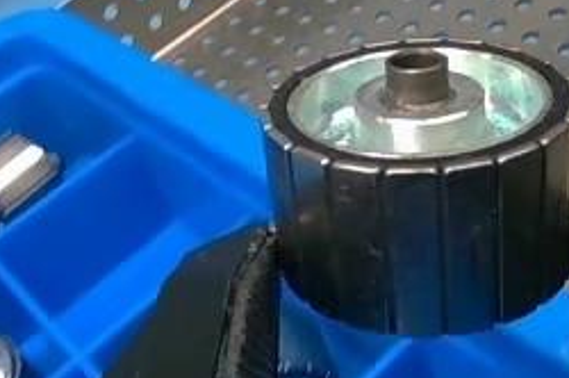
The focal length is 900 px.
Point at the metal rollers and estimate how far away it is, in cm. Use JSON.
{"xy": [417, 174], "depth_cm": 8.7}
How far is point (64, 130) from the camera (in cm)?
28.3
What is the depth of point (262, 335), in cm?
8.8
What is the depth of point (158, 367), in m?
0.07
